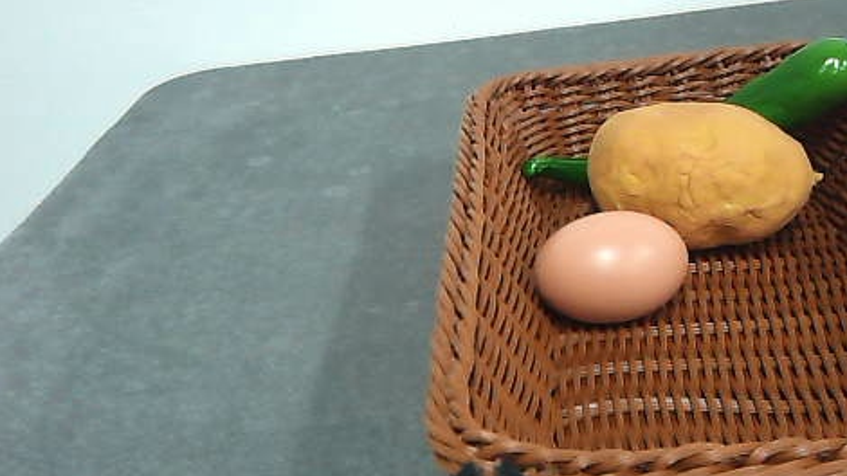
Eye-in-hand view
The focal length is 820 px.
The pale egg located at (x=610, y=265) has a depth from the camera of 31 cm.
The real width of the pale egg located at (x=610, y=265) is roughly 6 cm.
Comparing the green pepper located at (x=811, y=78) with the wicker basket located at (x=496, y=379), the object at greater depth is the green pepper.
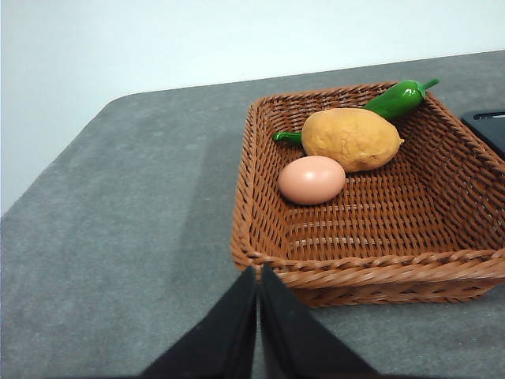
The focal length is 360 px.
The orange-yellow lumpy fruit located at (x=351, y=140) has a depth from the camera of 33 cm.
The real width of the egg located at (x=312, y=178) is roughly 4 cm.
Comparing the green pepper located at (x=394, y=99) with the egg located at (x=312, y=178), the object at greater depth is the green pepper.
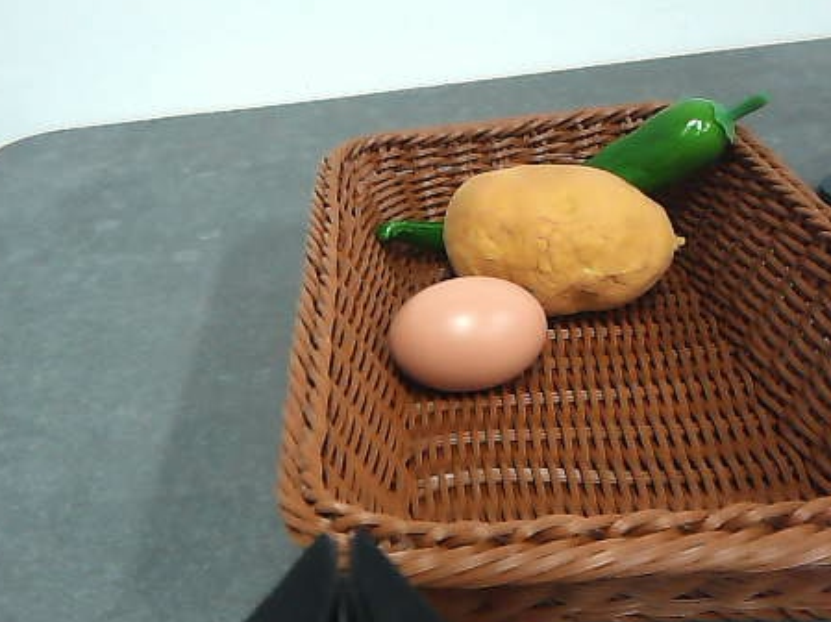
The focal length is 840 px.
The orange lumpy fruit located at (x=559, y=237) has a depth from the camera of 33 cm.
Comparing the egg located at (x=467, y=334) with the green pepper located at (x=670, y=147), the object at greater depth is the green pepper.
